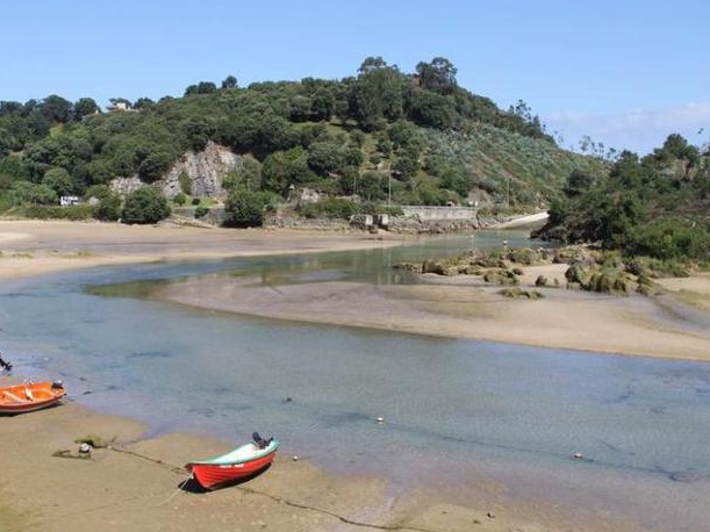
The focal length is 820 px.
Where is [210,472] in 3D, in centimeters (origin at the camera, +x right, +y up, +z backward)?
(-253, -362, -1425)

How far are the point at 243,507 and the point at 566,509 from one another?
563 cm

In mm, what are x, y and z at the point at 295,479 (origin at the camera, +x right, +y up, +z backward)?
(-1123, -4032, -15446)

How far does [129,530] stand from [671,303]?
110ft

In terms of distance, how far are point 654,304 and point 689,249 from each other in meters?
19.8

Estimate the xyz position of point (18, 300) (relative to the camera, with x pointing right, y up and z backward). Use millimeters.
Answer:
(-16971, -1726, -40339)

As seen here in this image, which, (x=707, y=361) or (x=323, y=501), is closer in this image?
(x=323, y=501)

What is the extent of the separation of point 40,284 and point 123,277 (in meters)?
6.29

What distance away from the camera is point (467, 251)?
245 ft

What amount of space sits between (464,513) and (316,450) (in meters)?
4.35

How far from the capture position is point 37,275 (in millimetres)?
51582

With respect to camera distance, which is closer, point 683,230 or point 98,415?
point 98,415

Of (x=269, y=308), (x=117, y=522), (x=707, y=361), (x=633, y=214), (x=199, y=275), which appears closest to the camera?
(x=117, y=522)

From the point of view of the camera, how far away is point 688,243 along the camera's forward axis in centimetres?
5774

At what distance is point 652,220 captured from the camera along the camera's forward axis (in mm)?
77558

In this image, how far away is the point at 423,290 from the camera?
4500cm

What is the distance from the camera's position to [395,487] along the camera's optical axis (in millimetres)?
15267

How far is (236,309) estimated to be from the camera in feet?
126

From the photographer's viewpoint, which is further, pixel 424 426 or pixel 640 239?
pixel 640 239

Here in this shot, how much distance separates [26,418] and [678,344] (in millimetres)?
22245

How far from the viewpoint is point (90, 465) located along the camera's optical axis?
1570 centimetres

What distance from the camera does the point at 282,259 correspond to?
220ft

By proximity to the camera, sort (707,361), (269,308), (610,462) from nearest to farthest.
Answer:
(610,462)
(707,361)
(269,308)
